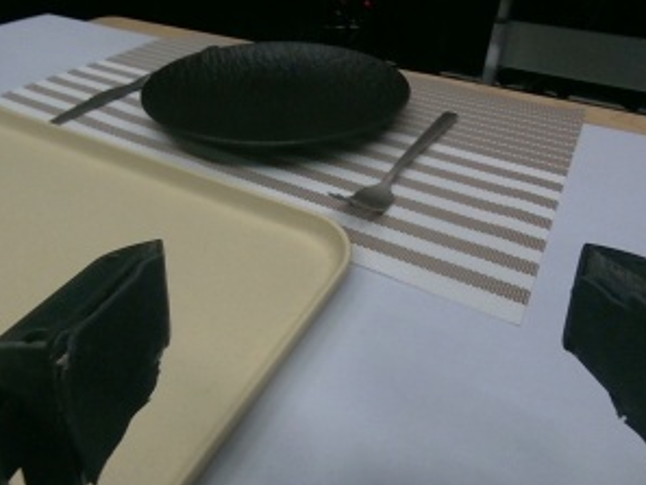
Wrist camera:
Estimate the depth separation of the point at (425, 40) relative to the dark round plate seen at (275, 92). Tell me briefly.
1311 mm behind.
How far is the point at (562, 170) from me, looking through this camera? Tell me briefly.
Around 321 mm.
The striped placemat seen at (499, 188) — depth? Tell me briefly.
Somewhere near 302 mm.
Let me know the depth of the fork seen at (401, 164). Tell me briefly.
I'd say 317 mm.
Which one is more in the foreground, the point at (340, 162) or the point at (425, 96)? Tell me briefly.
The point at (340, 162).
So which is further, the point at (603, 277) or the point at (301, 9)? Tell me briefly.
The point at (301, 9) is further away.
